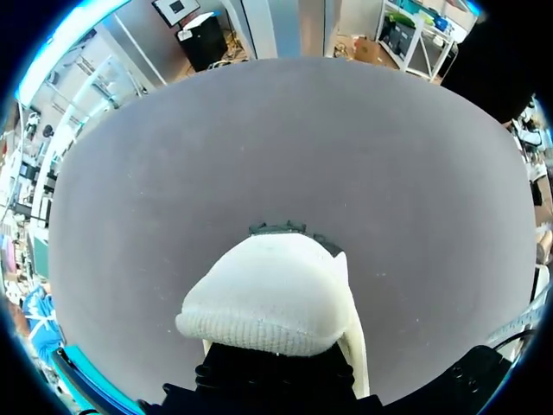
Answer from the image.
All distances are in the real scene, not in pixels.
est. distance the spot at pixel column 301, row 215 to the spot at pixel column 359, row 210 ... 52 mm
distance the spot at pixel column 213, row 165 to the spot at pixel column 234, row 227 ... 71 mm
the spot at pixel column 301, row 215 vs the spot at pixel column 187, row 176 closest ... The spot at pixel column 301, row 215
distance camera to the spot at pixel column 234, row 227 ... 162 mm
